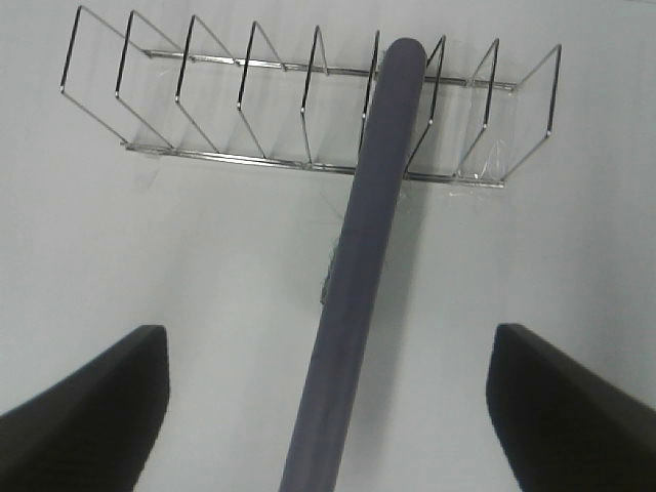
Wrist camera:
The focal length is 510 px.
Before grasping the brush handle at column 363, row 256, should you move the gripper right? (yes/no) Answer: Yes
Along the gripper's pointing direction, how far is the fingertip plane from the brush handle at column 363, row 256 (cm)? Answer: 15.7 cm more.
